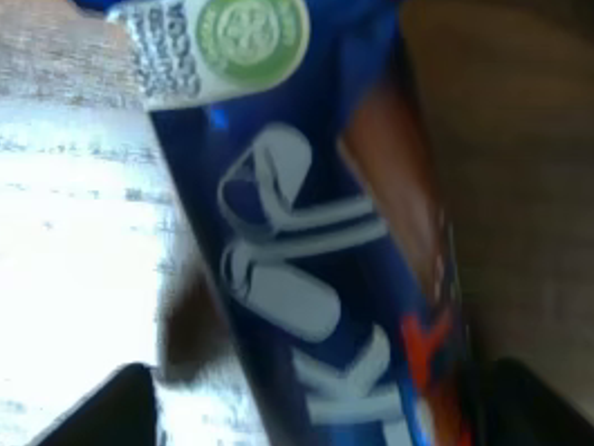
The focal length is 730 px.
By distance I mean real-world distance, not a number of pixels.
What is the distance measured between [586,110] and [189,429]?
2.74 inches

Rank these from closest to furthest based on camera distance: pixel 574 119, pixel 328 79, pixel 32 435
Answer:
pixel 328 79
pixel 574 119
pixel 32 435

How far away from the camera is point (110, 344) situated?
10.4 cm

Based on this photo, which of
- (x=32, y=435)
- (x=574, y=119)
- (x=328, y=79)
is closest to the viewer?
(x=328, y=79)

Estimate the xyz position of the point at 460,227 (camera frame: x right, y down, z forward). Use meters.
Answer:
(0.021, 0.000, 0.092)

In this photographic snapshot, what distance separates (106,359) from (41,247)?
0.02 meters

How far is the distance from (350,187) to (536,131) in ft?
0.11

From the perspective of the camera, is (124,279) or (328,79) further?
(124,279)

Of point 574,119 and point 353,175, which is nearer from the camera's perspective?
point 353,175

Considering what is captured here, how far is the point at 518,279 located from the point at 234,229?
1.72 inches

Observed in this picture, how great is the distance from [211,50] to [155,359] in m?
0.06

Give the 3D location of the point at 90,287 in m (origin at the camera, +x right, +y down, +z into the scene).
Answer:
(-0.028, 0.009, 0.101)

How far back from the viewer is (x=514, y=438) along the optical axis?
0.08m

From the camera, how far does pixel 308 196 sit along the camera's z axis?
0.214 feet

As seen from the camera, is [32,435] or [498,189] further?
[32,435]

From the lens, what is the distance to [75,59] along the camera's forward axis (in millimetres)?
88

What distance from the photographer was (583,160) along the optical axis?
0.09m

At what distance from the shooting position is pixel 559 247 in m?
0.09

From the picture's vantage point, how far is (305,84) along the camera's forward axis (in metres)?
0.06

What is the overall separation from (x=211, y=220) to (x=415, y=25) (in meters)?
0.03

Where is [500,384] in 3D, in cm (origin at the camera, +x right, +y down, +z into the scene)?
(2.5, 1.9, 8.9)

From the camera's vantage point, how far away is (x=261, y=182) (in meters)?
0.07

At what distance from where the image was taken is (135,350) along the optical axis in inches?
4.08
